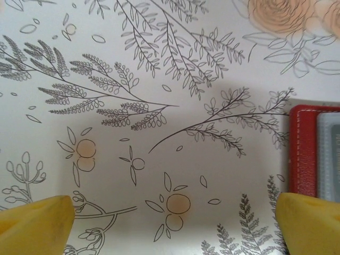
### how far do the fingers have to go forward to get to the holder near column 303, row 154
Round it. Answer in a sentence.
Along the tool axis, the holder near column 303, row 154 sits beyond the tool tip by 2 centimetres.

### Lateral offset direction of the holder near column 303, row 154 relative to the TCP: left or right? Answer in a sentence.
Aligning the TCP with the holder near column 303, row 154 requires a shift to the right.

